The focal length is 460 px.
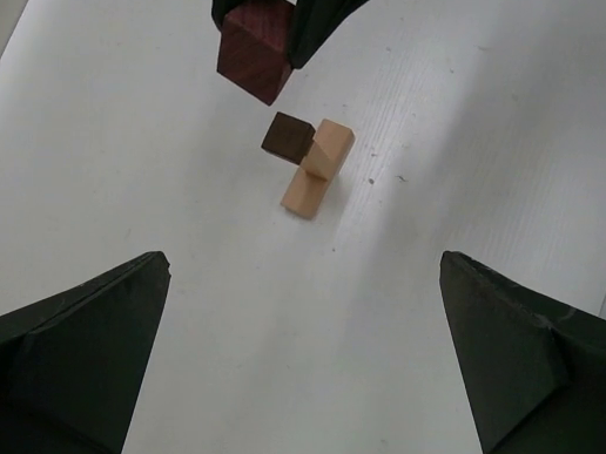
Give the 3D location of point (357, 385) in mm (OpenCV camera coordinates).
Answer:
(46, 134, 391)

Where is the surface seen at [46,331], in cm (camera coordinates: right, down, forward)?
(-4.9, 2.0, 8.9)

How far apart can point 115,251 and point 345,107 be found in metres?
0.273

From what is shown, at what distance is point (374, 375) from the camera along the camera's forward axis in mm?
388

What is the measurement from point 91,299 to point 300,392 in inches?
12.88

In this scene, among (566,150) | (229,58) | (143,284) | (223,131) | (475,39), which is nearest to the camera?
(143,284)

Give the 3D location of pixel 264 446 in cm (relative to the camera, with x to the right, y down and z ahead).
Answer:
(-3.3, 19.1, 40.5)

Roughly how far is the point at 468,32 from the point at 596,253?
8.74 inches

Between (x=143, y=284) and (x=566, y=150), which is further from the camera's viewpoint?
(x=566, y=150)

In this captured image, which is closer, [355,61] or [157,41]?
[355,61]

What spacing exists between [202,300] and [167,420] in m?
0.114

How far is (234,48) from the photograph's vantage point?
0.600ft

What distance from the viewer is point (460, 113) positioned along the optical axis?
399 millimetres

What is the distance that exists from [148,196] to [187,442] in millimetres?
239

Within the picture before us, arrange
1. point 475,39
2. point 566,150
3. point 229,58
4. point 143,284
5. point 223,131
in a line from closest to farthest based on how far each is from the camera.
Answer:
point 143,284
point 229,58
point 566,150
point 475,39
point 223,131

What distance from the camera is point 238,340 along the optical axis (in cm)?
42.5

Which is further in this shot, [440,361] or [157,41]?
[157,41]

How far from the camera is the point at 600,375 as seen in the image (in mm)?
64

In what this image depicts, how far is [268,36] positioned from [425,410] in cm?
31.9

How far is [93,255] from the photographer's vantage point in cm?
48.2

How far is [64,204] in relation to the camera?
502 mm

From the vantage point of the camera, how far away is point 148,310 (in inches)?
5.47

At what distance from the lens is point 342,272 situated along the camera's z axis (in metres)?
0.408
